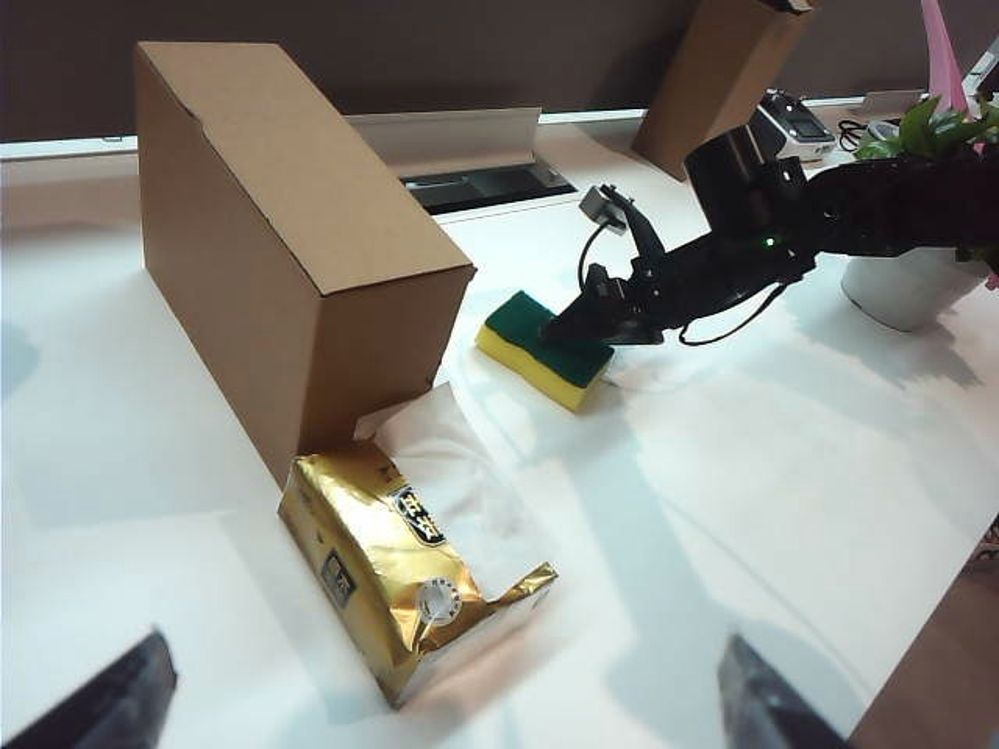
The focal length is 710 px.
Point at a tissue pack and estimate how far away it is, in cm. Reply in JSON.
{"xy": [417, 617], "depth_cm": 35.6}
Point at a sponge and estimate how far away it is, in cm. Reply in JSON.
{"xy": [564, 370], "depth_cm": 57.8}
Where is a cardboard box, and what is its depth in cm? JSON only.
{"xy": [309, 280], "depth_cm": 32.9}
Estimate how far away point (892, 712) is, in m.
1.477
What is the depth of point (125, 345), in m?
0.482
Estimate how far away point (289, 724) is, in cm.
35.5
